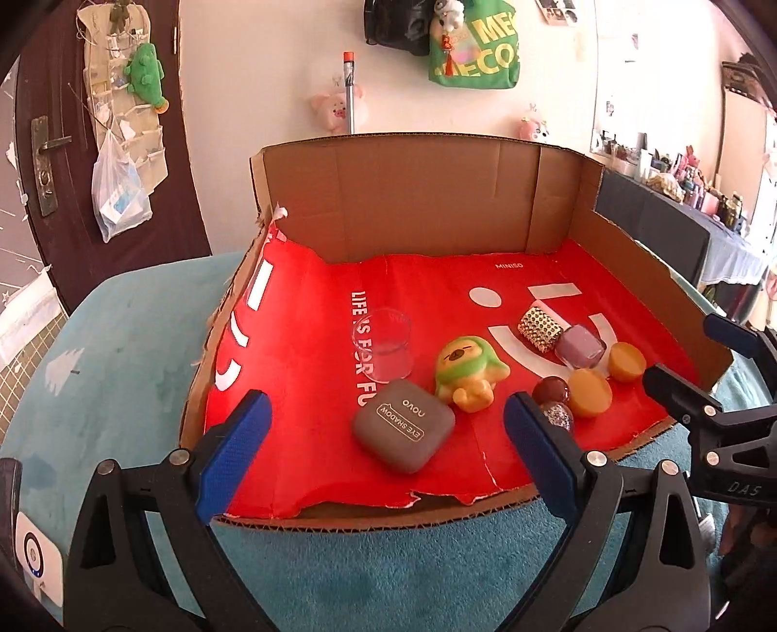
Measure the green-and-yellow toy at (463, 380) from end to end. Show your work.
Actual size ≈ 4.3 cm
Edges: (449, 404), (488, 342)
Size in pixels = √((488 - 449)² + (404 - 342)²) = 73 px
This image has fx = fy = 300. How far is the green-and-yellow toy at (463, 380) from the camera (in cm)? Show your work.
Distance from the camera = focal length · actual size / size in pixels = 300 · 4.3 / 73 = 17.7 cm
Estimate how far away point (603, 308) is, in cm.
25.4
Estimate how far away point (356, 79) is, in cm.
83.0
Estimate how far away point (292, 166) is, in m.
0.249
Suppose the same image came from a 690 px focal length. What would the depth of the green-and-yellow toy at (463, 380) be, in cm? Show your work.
Distance from the camera = focal length · actual size / size in pixels = 690 · 4.3 / 73 = 40.6 cm
